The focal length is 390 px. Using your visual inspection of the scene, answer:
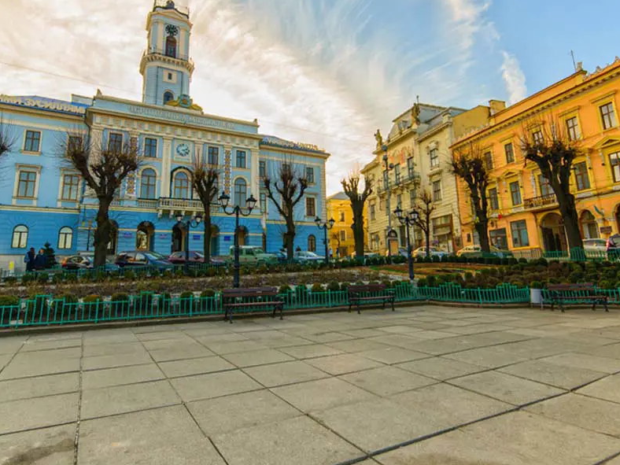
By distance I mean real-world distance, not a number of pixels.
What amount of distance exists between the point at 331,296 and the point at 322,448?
389 inches

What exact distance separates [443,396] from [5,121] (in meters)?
38.8

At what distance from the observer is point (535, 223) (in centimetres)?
3203

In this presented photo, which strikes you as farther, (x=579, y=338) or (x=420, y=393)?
(x=579, y=338)

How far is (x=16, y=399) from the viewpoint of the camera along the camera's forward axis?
179 inches

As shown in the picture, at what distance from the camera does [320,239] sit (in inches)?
1709

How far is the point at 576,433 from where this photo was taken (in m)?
3.53

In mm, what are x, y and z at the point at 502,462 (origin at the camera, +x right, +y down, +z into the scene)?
(1404, 1660, 3052)

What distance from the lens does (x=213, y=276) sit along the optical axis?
767 inches

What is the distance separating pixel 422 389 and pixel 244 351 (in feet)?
10.9

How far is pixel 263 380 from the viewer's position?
17.2ft

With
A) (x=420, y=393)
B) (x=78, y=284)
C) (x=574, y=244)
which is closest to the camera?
(x=420, y=393)

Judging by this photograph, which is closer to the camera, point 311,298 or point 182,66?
point 311,298

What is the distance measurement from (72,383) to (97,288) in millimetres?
10829

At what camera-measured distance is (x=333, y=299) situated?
13188 millimetres

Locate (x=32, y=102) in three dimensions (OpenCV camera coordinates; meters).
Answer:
(-23.71, -11.16, 32.35)

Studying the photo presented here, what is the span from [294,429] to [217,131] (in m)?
36.8

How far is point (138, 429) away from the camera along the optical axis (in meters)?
3.72

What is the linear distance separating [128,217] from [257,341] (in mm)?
29093

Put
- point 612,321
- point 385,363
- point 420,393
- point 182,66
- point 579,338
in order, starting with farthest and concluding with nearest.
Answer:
point 182,66
point 612,321
point 579,338
point 385,363
point 420,393

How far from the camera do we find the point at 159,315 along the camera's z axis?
10501 millimetres

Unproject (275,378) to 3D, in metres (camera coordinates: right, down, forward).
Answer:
(-0.45, 1.88, 5.32)

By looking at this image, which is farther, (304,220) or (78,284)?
(304,220)
